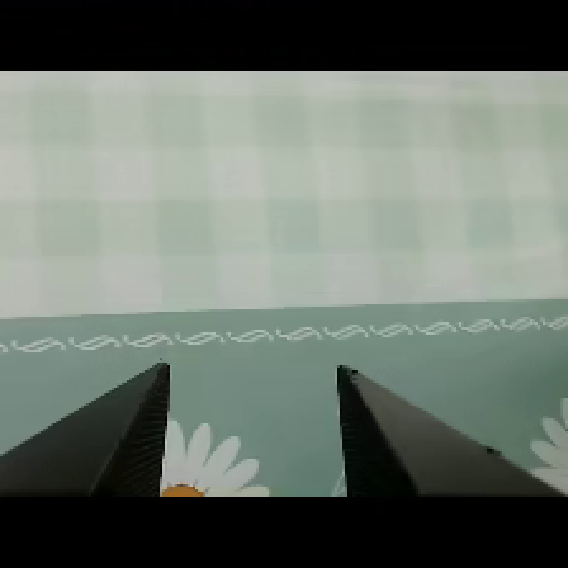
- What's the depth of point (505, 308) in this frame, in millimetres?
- 460 millimetres
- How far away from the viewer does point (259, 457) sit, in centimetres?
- 40.6 centimetres
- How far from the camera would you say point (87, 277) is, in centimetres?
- 40.4 centimetres
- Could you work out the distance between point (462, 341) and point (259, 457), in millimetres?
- 172 millimetres
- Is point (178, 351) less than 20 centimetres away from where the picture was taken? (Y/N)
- N
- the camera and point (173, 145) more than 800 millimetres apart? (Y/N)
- N
